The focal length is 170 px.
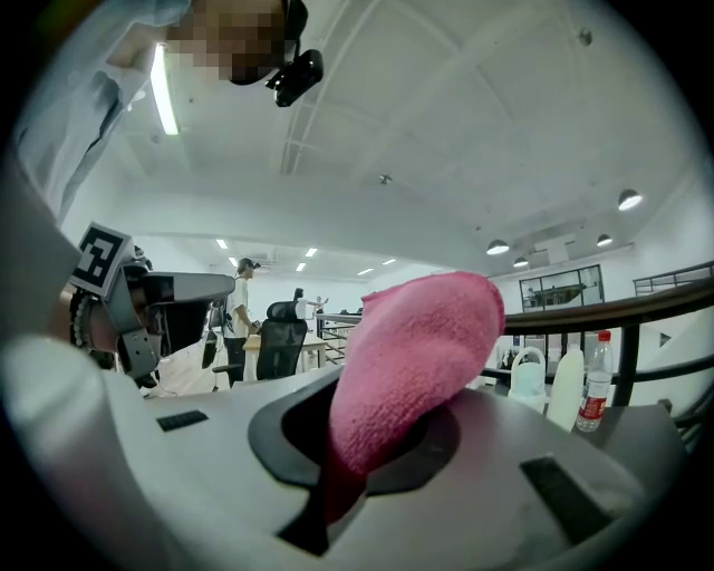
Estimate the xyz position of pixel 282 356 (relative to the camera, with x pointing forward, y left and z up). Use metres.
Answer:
(1.136, 0.563, -0.556)

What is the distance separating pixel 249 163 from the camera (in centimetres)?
213.0

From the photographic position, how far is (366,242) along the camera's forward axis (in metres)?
3.141

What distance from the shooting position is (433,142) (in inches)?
80.30

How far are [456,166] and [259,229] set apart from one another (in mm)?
3521

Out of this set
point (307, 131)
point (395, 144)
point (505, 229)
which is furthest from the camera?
point (505, 229)

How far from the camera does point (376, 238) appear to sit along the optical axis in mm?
3230

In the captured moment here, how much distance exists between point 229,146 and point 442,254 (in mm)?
4924

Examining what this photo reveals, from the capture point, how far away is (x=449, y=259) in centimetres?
424.5

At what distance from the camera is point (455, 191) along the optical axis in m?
3.028

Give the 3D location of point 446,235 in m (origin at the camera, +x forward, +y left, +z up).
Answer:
(4.138, -2.381, 1.242)

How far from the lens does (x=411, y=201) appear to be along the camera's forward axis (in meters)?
3.517

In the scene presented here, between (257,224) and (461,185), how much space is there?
384.8cm

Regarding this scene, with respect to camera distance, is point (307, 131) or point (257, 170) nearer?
point (307, 131)

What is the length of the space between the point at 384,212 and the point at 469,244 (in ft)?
10.676

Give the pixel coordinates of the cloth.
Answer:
(413, 356)

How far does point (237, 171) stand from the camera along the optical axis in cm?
206.0

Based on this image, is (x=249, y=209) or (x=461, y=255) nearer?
(x=249, y=209)
